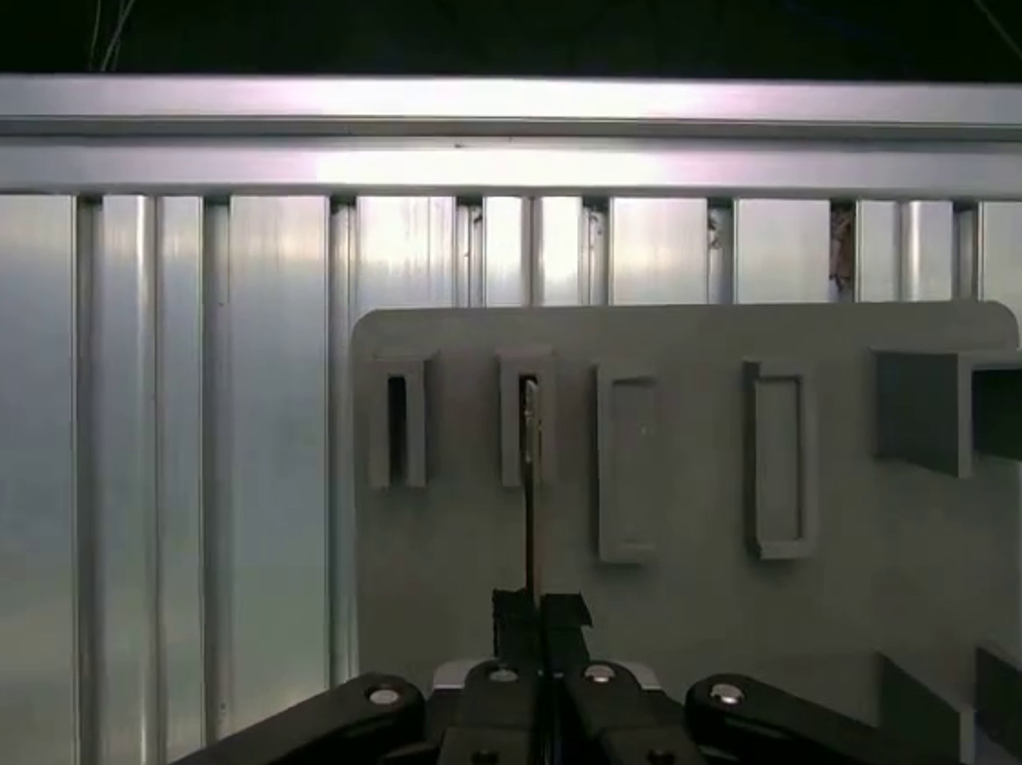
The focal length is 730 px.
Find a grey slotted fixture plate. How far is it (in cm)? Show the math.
Location: (733, 532)
Edge pixels: (358, 517), (1017, 509)
Apparent size = sqrt((1017 - 358)^2 + (517 - 509)^2) = 659 px
Real size ≈ 20.6 cm
Depth = focal length * real size / apparent size = 730 * 20.6 / 659 = 22.8 cm
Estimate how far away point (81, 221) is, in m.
0.227
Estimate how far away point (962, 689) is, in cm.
22.1
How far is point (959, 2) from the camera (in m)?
1.065
